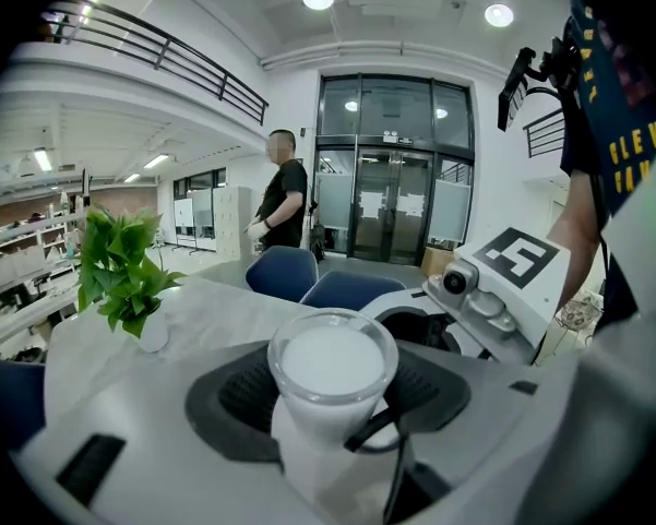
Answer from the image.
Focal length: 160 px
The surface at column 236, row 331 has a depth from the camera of 37.1 centimetres.
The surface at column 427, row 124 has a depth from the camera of 259.8 centimetres.
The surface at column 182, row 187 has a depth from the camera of 446.6 centimetres.
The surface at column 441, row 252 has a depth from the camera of 273.4 centimetres.
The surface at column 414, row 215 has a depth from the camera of 321.9 centimetres.
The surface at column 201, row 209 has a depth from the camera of 438.6 centimetres.
